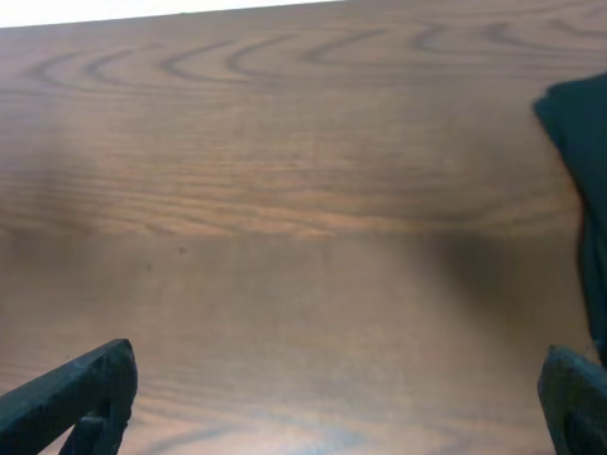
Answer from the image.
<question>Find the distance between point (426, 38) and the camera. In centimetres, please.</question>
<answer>About 49.3 centimetres</answer>
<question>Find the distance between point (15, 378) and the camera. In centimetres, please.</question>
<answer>About 41.5 centimetres</answer>
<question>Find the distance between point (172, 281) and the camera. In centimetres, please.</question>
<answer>About 42.5 centimetres</answer>
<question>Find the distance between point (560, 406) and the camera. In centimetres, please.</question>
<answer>About 8.3 centimetres</answer>
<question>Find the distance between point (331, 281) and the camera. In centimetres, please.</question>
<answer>About 39.0 centimetres</answer>
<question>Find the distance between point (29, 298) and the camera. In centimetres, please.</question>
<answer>About 45.0 centimetres</answer>
